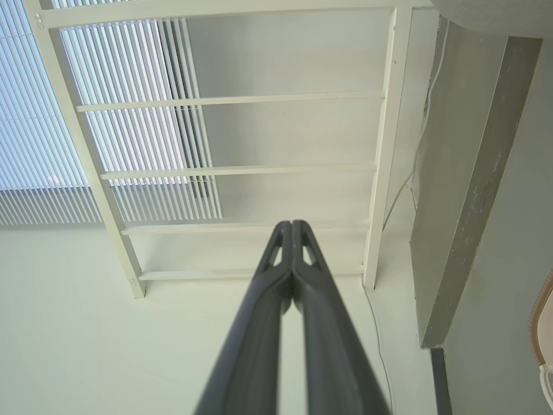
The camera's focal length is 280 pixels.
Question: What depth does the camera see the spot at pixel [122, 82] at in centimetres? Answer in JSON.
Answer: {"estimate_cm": 79.0}

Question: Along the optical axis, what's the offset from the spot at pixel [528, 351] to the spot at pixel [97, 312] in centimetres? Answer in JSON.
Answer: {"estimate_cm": 49.8}

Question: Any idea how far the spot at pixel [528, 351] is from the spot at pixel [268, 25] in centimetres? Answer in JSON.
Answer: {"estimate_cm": 103.9}

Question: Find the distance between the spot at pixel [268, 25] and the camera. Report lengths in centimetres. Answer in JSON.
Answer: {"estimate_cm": 82.5}

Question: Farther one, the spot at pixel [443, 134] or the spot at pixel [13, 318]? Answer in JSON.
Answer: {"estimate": "spot at pixel [13, 318]"}

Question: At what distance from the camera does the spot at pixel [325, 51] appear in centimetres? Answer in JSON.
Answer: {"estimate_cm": 85.2}

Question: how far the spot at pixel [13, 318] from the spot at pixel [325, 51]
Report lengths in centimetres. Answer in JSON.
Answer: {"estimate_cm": 149.4}

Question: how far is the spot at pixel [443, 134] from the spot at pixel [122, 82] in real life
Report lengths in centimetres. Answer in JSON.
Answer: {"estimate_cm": 89.6}

